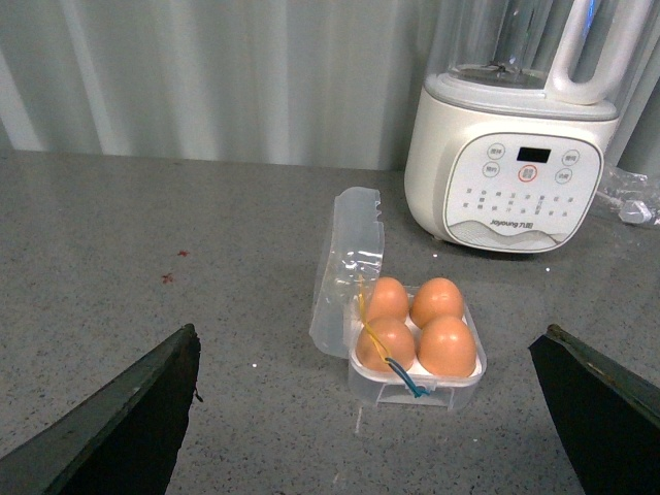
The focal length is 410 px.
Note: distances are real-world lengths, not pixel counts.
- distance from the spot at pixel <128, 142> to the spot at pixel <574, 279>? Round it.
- ~70 cm
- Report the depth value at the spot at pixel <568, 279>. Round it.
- Depth: 46 cm.
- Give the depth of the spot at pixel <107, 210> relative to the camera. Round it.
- Roughly 55 cm.
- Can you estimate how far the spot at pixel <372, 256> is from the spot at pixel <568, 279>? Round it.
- About 34 cm.
